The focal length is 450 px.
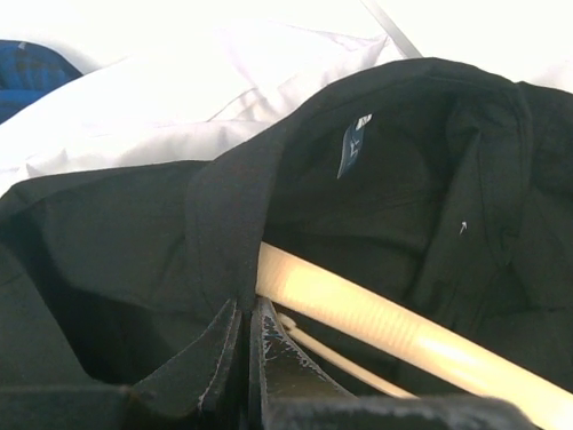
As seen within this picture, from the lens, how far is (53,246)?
0.225m

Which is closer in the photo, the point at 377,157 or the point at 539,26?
the point at 377,157

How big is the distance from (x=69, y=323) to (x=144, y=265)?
50 mm

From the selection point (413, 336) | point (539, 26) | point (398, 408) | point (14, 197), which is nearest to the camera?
point (398, 408)

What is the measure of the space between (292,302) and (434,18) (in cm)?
29.4

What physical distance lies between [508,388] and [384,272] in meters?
0.135

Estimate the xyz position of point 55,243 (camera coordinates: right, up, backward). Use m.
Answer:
(-0.120, -0.015, -0.225)

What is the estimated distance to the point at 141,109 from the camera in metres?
0.256

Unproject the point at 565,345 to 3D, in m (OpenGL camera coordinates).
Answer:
(0.185, -0.087, -0.294)

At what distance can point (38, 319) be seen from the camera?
21.0cm

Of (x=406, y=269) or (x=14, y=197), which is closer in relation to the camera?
(x=14, y=197)

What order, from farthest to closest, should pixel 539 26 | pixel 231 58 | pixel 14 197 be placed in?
pixel 539 26
pixel 231 58
pixel 14 197

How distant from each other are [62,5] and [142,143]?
0.175m

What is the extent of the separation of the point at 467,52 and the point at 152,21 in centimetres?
24.6

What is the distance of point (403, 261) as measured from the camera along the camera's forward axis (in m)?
0.287

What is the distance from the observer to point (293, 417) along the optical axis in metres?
0.031

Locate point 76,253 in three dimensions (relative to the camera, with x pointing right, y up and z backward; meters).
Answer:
(-0.109, -0.020, -0.225)

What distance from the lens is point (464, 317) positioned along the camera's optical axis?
0.288m

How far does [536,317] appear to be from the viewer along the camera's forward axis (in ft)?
0.977

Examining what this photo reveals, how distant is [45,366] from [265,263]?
13.4 centimetres

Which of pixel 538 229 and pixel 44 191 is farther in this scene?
pixel 538 229

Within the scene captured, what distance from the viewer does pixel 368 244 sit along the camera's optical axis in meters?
0.285

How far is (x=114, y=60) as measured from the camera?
34.1 cm
